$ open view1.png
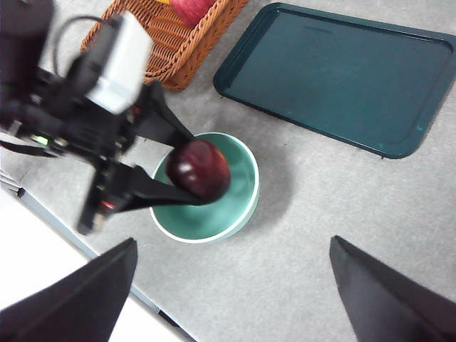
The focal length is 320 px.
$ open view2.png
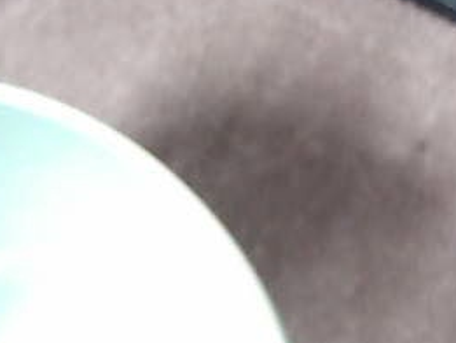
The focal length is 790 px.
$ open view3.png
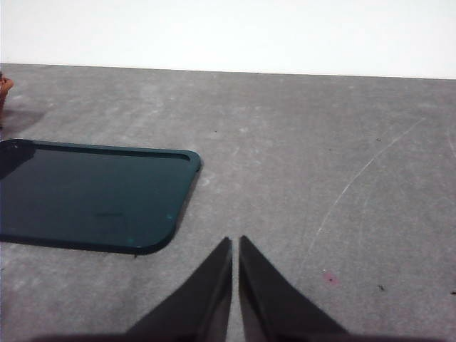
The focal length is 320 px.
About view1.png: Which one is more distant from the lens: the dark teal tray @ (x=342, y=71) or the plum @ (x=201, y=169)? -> the dark teal tray
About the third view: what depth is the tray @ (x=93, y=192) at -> 0.333m
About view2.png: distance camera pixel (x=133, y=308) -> 0.166m
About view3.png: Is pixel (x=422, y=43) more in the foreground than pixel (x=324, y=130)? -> nope
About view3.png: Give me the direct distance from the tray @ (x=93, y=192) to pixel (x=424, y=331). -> 0.309m
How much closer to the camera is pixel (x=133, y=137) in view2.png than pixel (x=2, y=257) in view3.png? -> 0.068m
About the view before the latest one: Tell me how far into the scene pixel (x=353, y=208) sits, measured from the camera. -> 0.178m
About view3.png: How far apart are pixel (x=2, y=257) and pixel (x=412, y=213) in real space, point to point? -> 0.369m
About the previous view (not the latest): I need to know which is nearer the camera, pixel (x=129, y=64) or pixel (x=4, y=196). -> pixel (x=4, y=196)
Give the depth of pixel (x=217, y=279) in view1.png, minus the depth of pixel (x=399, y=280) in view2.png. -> 0.164m
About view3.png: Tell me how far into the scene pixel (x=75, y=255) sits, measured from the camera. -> 0.269m
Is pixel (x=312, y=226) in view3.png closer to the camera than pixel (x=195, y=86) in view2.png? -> nope
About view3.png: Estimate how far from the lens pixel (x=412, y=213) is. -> 0.314m
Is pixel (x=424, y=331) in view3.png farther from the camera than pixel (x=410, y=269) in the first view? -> nope
